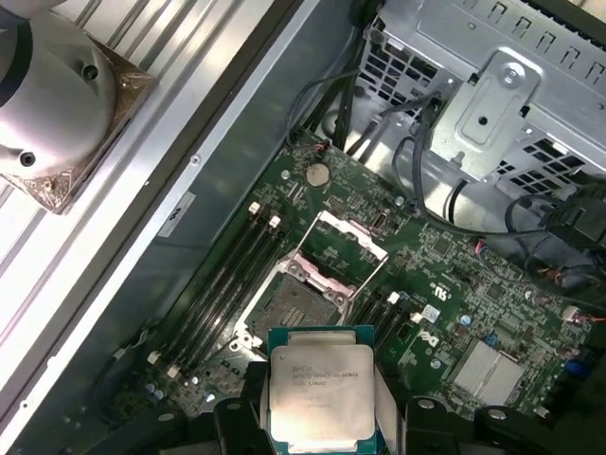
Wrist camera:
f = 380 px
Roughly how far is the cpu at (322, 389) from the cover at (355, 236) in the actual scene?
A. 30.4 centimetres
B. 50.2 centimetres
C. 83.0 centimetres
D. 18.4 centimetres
D

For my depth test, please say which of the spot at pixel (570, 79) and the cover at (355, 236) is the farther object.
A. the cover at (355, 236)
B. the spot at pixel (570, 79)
A

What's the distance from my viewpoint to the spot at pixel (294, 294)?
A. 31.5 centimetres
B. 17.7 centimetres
A

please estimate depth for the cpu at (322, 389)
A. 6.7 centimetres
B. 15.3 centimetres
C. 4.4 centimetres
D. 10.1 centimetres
B

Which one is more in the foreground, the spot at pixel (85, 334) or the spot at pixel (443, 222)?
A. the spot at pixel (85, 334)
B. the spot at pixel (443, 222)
A

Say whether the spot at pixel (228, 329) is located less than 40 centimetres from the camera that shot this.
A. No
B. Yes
B

